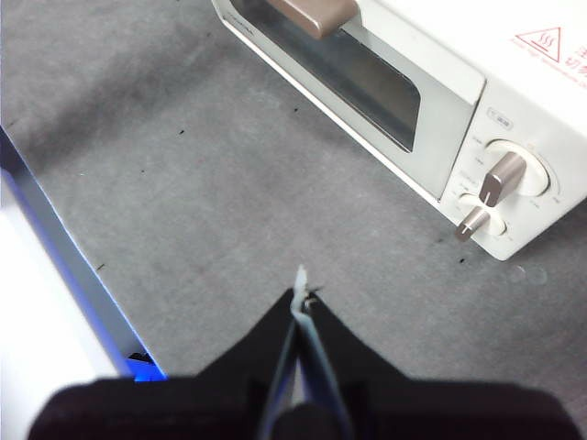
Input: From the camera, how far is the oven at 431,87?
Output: 22.0cm
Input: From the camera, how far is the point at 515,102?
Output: 17.8cm
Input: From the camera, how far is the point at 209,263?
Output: 38.7cm
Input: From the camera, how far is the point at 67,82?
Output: 48.6cm
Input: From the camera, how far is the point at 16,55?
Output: 51.5cm
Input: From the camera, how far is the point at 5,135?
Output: 48.4cm
